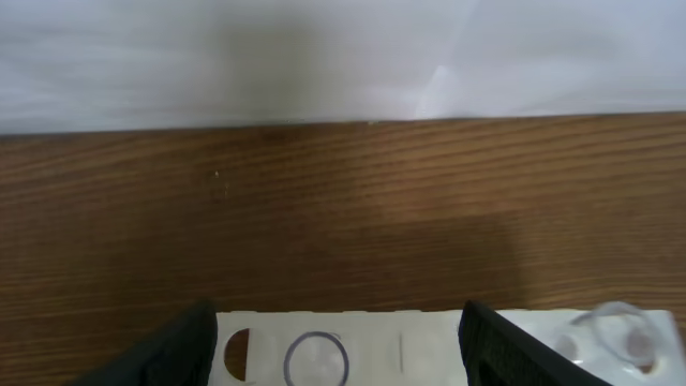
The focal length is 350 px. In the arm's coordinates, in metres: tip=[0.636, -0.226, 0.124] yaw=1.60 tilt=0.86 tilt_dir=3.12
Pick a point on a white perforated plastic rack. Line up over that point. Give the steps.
White perforated plastic rack: at (301, 338)
Where the gripper would land: (326, 331)
Error right in the picture ≈ -0.013 m
Error up in the picture ≈ -0.004 m
Picture right, in the arm's axes = (cos(yaw), sin(yaw)) = (cos(1.60), sin(1.60)) = (-0.029, 1.000)
Picture up, in the arm's axes = (-sin(yaw), cos(yaw)) = (-1.000, -0.029)
Move = error right × picture right + error up × picture up = -0.013 × (-0.029, 1.000) + (-0.004) × (-1.000, -0.029) = (0.004, -0.013) m
Goal = tip + move = (0.636, -0.226) + (0.004, -0.013) = (0.640, -0.239) m
Distance to move = √(0.004² + (-0.013)²) = 0.014 m
Lined up to begin with (within 0.02 m)? 0.014 < 0.02, so yes
